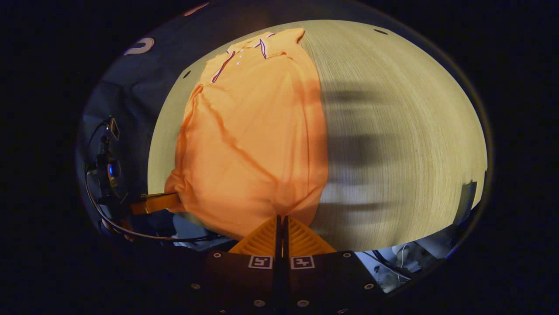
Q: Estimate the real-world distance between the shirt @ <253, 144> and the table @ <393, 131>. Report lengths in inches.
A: The actual distance between the shirt @ <253, 144> and the table @ <393, 131> is close to 7.3 inches.
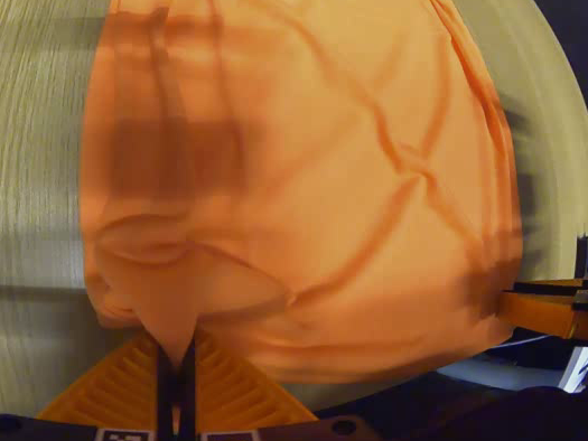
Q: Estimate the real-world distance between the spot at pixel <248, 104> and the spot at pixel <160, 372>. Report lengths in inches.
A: The actual distance between the spot at pixel <248, 104> and the spot at pixel <160, 372> is close to 6.3 inches.
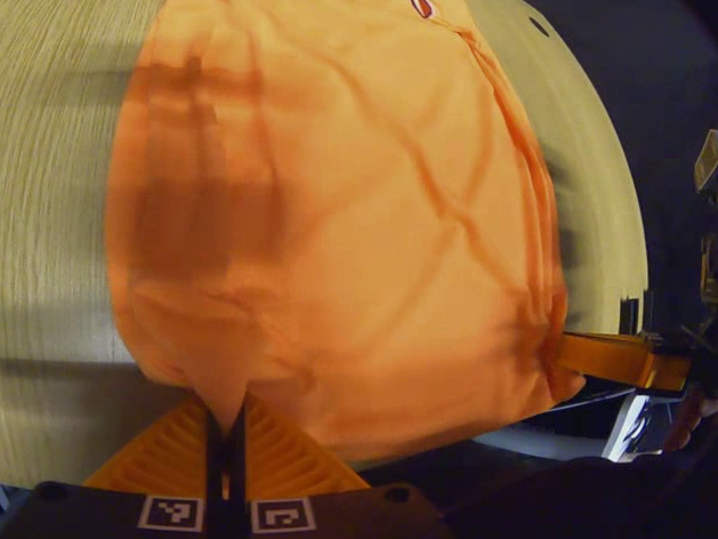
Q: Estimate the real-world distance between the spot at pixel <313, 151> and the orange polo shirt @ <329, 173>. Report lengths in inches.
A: The actual distance between the spot at pixel <313, 151> and the orange polo shirt @ <329, 173> is close to 0.6 inches.
